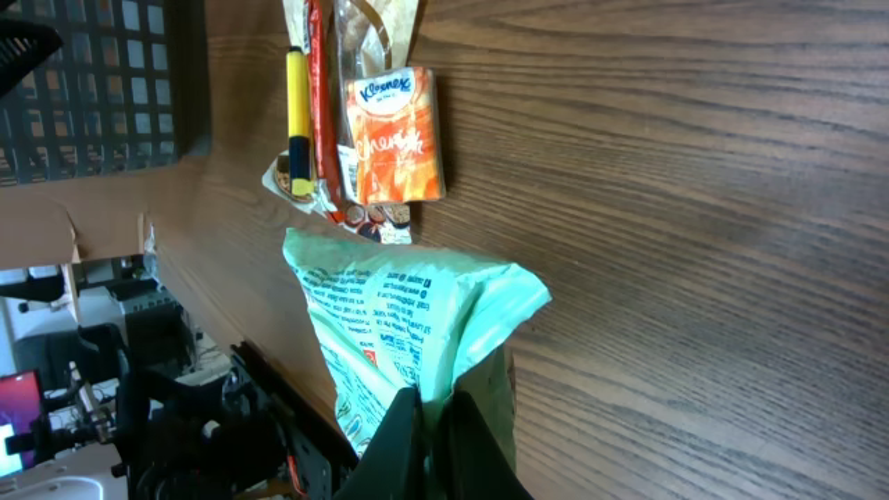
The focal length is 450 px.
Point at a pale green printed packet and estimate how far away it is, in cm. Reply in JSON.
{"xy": [418, 307], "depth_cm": 9.6}
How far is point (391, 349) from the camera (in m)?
0.101
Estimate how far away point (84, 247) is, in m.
0.772
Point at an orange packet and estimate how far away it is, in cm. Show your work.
Position in the image: (391, 99)
Endpoints: (388, 72), (400, 201)
Span in the image = sqrt((400 - 388)**2 + (201 - 72)**2) = 130 px
Real span ~ 7.3 cm
Depth = focal length * real span / span in the image = 450 * 7.3 / 130 = 25.3 cm
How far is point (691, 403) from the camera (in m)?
0.199
